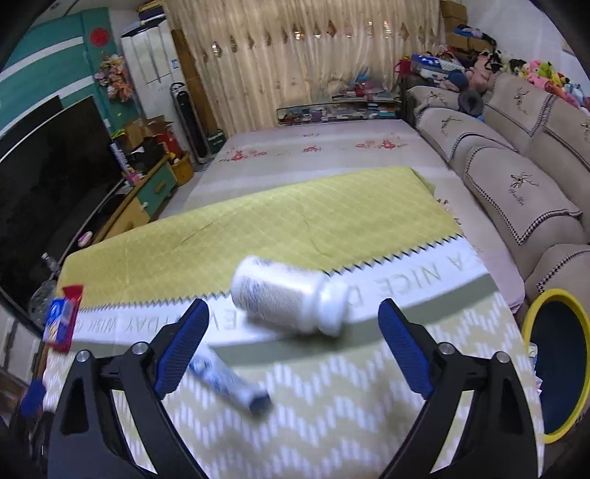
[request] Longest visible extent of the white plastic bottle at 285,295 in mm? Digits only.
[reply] 89
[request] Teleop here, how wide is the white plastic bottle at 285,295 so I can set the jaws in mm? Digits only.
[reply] 45
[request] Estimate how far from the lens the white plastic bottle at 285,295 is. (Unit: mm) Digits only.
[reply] 155
